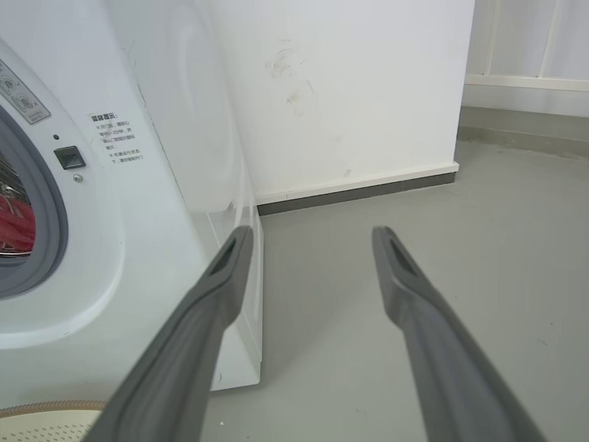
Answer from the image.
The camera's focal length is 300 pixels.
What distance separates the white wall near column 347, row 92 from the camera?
About 33 in.
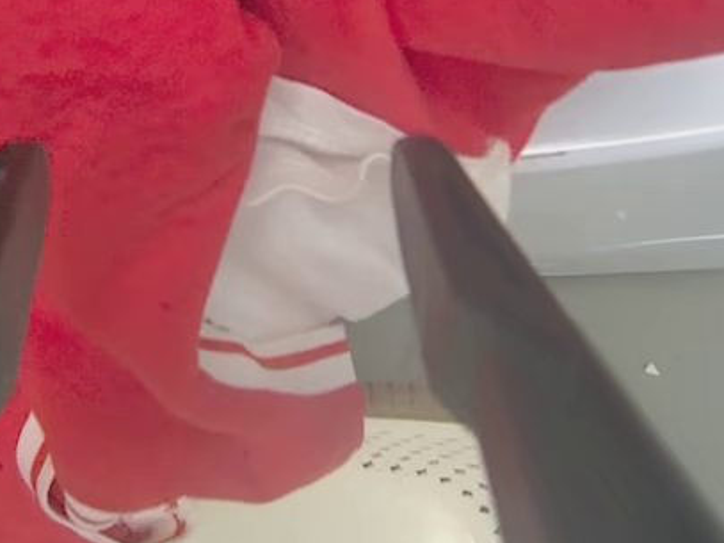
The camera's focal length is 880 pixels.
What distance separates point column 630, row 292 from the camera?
About 20 in.
